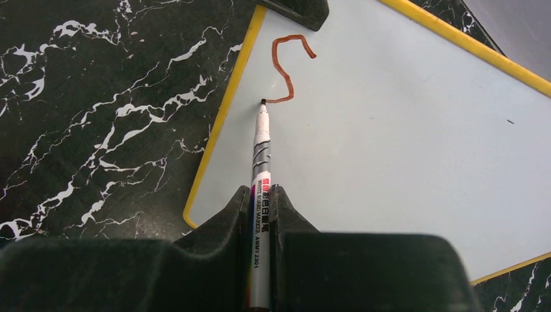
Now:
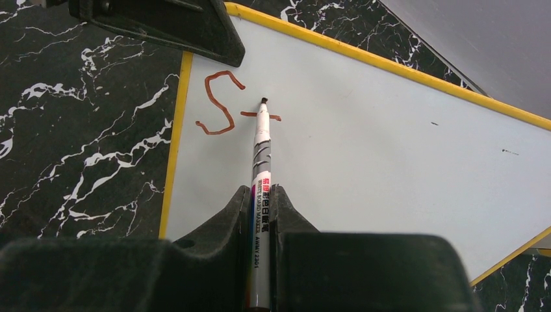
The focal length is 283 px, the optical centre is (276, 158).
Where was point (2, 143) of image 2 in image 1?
[34, 83]
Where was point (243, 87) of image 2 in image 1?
[314, 56]
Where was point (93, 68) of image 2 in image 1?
[128, 10]
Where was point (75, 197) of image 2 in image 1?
[105, 147]
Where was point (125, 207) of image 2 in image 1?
[154, 163]
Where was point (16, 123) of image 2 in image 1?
[48, 62]
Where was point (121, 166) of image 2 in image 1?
[152, 120]
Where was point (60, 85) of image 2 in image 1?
[93, 25]
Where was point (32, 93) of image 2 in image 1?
[64, 30]
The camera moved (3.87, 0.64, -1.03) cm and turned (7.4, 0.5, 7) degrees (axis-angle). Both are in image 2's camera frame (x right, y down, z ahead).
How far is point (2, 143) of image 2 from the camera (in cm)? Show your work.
In image 1: (34, 83)
Lens distortion: small
Corrected for the turn = (34, 83) rotated by (-7.4, -0.5, -7) degrees = (29, 150)
Shift in x = 29 - 2 = 27 px
Pixels from centre = 29 - 276 = -247 px
Depth = (focal length * move right - pixels from centre * move ahead) / shift = (283 * 3.87 - (-247) * (-1.03)) / 27 = (1095.21 - 254.41) / 27 = 840.8 / 27 = 31.1 cm
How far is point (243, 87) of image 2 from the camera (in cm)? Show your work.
In image 1: (314, 56)
Lens distortion: small
Corrected for the turn = (314, 56) rotated by (-7.4, -0.5, -7) degrees = (300, 92)
Shift in x = 300 - 243 = 57 px
Pixels from centre = 300 - 276 = 24 px
Depth = (focal length * move right - pixels from centre * move ahead) / shift = (283 * 3.87 - 24 * (-1.03)) / 57 = (1095.21 - (-24.72)) / 57 = 1119.93 / 57 = 19.6 cm
